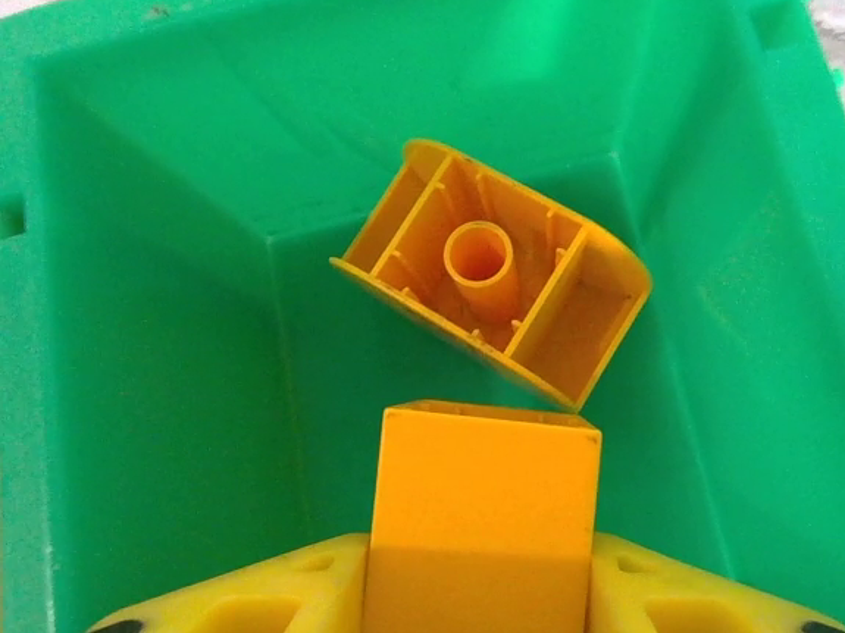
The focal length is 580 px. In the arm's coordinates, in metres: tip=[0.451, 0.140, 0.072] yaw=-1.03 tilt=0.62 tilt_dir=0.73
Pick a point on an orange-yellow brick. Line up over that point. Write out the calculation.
Orange-yellow brick: at (482, 536)
Spot straight below the gripper: (473, 567)
Offset right in the image ≈ 0.004 m
Offset up in the image ≈ 0.007 m
Image right, in the arm's axes = (cos(yaw), sin(yaw)) = (cos(-1.03), sin(-1.03)) = (0.515, -0.857)
Image up, in the arm's axes = (-sin(yaw), cos(yaw)) = (0.857, 0.515)
Move = offset right × image right + offset up × image up = 0.004 × (0.515, -0.857) + 0.007 × (0.857, 0.515) = (0.008, 0.000) m
New position = tip + move = (0.451, 0.140) + (0.008, 0.000) = (0.459, 0.140) m
Length of the move = √(0.008² + 0.000²) = 0.008 m
Lined up to begin with (within 0.02 m)? 0.008 < 0.02, so yes
